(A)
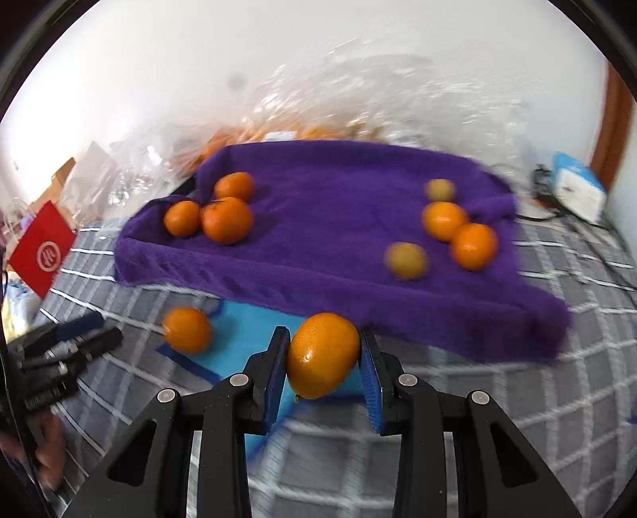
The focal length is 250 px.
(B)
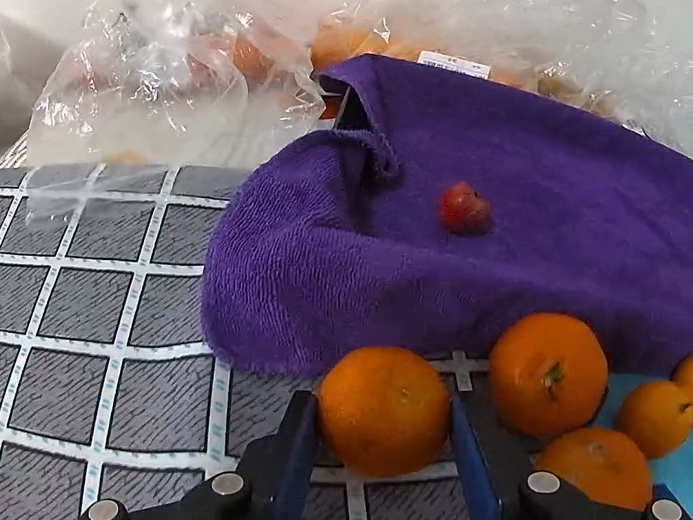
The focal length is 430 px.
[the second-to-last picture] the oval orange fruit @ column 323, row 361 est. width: 3.0 cm.
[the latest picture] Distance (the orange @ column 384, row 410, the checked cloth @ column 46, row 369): 12.3 cm.
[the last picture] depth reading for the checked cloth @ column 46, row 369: 11.6 cm.
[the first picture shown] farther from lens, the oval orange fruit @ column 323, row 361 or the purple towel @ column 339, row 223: The purple towel.
